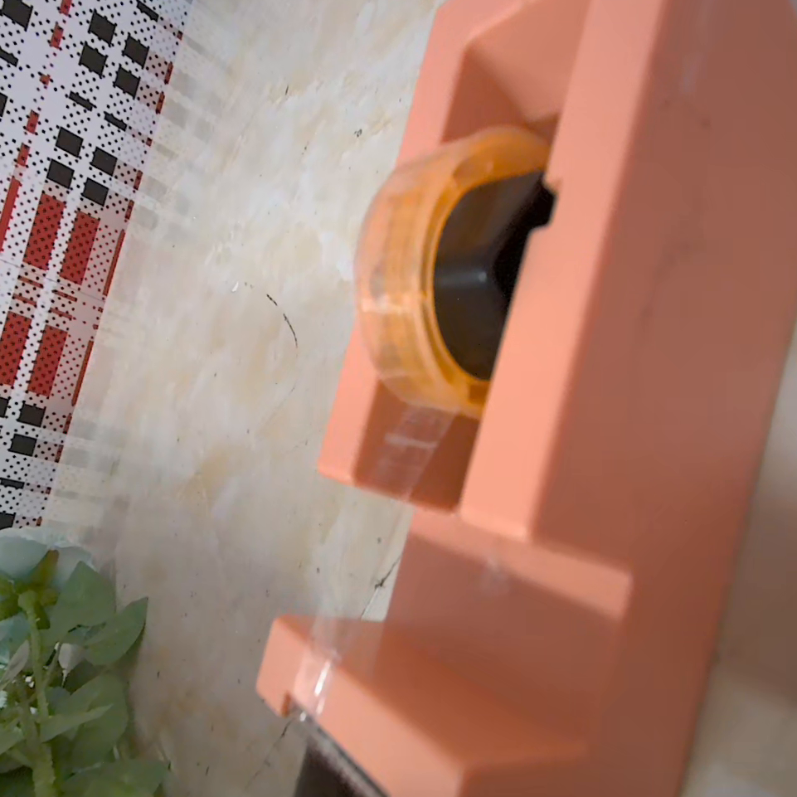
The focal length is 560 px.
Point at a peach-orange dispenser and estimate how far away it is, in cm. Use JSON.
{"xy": [630, 309], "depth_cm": 6.6}
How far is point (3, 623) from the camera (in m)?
0.277
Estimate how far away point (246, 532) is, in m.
0.225
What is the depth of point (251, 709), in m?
0.195
